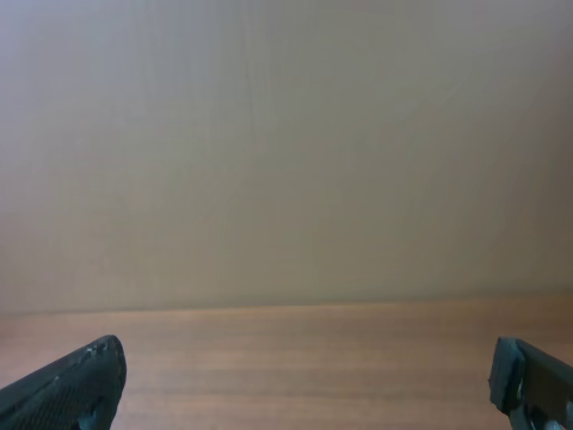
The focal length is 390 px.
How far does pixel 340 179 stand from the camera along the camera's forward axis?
2.036 feet

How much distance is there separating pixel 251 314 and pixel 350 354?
22.1cm

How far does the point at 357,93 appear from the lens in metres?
0.579

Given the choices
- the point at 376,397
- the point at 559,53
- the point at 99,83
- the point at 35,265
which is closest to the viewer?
the point at 376,397

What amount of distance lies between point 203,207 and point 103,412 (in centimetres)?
61.5

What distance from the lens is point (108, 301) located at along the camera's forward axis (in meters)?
0.794

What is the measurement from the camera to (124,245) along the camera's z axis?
750 mm

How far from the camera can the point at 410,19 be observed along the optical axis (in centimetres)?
53.3

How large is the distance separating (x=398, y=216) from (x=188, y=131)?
0.374m

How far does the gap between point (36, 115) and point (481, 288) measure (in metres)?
0.826

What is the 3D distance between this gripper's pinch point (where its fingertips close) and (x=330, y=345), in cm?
47.2

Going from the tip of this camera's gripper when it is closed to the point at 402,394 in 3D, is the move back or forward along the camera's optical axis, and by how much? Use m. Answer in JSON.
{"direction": "forward", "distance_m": 0.324}

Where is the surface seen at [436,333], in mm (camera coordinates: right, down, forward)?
(209, 165, 524)

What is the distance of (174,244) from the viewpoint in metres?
0.725

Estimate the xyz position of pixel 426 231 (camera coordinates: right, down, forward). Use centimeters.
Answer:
(22.6, 2.6, 60.9)

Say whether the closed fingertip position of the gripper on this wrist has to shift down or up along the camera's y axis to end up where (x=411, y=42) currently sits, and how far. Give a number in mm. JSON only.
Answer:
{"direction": "up", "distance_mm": 282}

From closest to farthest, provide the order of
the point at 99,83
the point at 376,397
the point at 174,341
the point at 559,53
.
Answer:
1. the point at 376,397
2. the point at 559,53
3. the point at 174,341
4. the point at 99,83

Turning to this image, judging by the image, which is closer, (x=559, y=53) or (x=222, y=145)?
(x=559, y=53)

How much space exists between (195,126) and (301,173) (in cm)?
19.4

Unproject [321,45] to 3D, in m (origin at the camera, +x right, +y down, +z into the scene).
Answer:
(0.053, -0.251, 0.571)

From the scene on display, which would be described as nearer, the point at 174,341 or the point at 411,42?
the point at 411,42

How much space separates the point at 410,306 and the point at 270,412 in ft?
0.961

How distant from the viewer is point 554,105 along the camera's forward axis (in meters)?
0.519

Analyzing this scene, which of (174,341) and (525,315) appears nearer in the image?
(525,315)

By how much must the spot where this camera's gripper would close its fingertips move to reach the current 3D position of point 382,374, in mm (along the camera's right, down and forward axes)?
(109, 158, 364)

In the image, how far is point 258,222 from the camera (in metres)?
0.675

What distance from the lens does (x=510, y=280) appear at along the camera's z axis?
1.958 ft
